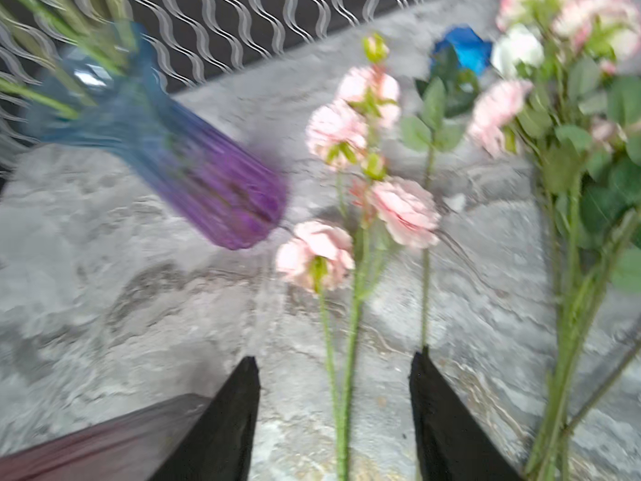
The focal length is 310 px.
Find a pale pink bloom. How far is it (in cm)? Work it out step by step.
Location: (403, 203)
Endpoints: (390, 177), (426, 247)
Apparent size = √((426 - 390)² + (247 - 177)²) = 79 px
True size ≈ 7.1 cm
Distance = focal length · true size / apparent size = 310 · 7.1 / 79 = 27.9 cm
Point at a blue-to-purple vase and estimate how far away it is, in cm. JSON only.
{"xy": [213, 180], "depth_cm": 30.3}
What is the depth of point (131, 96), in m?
0.210
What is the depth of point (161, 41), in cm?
54.3
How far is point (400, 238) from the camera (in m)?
0.279
